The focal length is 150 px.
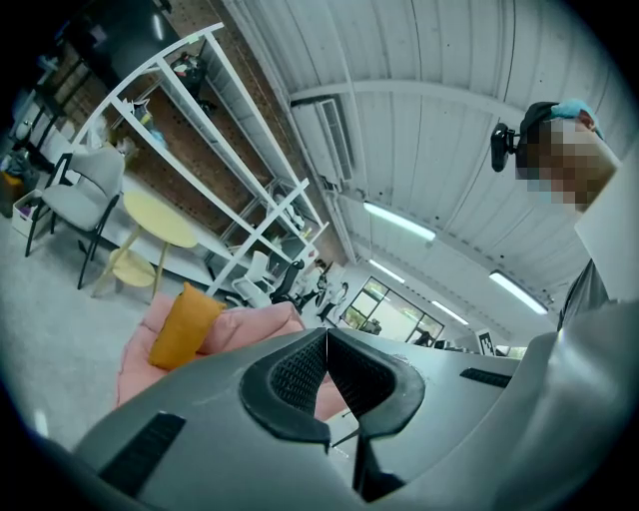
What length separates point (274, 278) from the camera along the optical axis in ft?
8.03

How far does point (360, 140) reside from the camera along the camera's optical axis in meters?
1.52

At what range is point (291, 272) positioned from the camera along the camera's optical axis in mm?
2338

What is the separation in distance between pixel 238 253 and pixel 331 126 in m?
1.95

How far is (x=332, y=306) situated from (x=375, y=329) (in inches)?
59.88

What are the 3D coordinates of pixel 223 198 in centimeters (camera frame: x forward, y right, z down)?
(174.6, -131.6, -76.7)

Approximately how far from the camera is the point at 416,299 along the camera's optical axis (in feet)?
15.66

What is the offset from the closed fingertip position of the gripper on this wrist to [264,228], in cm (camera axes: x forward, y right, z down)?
(169.0, -72.5, -39.4)

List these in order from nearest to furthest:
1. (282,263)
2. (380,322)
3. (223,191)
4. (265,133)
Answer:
(265,133) < (223,191) < (282,263) < (380,322)

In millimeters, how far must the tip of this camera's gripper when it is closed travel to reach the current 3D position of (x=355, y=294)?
5744

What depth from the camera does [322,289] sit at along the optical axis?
3.53 metres

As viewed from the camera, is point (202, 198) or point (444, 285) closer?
point (202, 198)

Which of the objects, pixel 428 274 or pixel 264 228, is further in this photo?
pixel 428 274

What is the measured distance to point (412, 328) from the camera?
4.49 metres

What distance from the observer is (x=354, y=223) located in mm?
3932

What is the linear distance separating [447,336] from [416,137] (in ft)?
19.23

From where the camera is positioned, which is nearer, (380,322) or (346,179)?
(346,179)

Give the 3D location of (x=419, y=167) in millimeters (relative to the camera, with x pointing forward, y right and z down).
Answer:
(1492, 1185, -1069)

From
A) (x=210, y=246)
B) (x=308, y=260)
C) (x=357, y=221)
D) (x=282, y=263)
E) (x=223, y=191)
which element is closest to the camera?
(x=210, y=246)

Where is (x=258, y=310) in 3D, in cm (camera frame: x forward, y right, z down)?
(75.9, -34.5, 30.2)

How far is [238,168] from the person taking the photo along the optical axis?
4.806 feet

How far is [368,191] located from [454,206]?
142.1 cm

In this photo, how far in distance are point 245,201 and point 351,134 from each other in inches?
70.17

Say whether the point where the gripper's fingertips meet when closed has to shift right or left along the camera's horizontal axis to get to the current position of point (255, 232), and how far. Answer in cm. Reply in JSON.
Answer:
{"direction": "left", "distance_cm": 80.9}

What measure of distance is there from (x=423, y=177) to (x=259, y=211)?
7.728 ft

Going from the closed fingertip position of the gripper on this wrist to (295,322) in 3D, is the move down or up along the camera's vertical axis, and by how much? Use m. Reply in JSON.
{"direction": "down", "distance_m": 0.310}

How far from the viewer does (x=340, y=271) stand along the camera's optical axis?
495.5 centimetres
